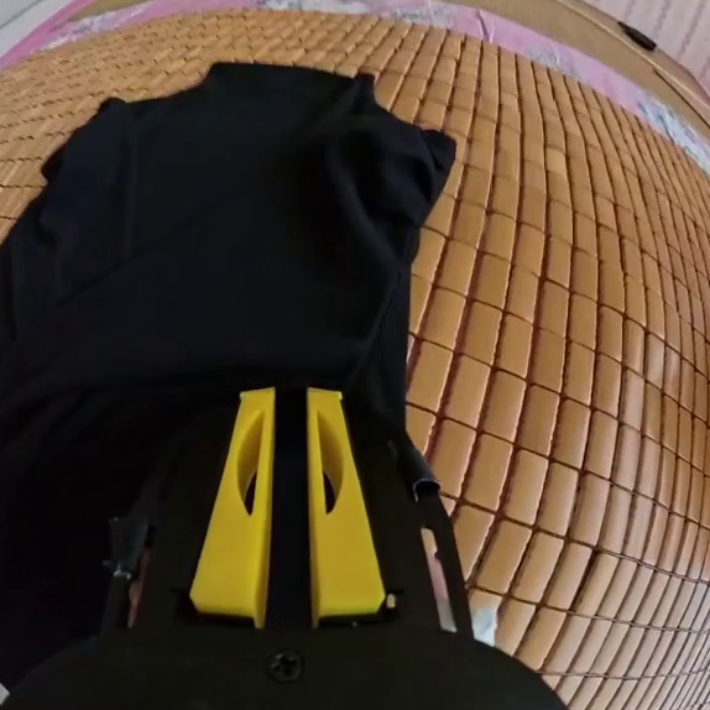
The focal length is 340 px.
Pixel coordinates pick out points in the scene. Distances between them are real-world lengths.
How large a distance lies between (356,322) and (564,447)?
13.2 centimetres

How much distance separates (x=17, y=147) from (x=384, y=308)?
1.510ft

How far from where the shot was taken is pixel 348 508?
2.92 inches

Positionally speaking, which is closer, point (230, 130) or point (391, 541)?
point (391, 541)

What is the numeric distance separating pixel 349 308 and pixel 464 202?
120 mm

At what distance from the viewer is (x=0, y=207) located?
0.677 feet

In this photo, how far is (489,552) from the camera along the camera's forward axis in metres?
0.15

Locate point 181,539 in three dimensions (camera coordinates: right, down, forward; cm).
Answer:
(-3.5, 3.9, 5.9)

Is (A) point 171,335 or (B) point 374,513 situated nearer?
(B) point 374,513

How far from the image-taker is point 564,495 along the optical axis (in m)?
0.16

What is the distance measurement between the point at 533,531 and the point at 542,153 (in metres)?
0.28

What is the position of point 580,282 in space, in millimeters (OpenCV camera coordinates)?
(152, -50, 208)

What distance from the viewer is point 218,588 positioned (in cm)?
5.2

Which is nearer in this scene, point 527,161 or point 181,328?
point 181,328

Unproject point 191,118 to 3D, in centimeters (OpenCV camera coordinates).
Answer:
(-12.2, -19.9, 22.7)

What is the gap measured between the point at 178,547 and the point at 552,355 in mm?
205

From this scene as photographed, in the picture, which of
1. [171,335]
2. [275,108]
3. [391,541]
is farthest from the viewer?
[275,108]

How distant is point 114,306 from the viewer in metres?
0.17

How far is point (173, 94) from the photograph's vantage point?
0.781 feet

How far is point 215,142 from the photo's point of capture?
219 millimetres

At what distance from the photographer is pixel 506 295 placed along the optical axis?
200 mm

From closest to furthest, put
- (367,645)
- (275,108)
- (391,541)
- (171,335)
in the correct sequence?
(367,645), (391,541), (171,335), (275,108)

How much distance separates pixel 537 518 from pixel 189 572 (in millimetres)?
168
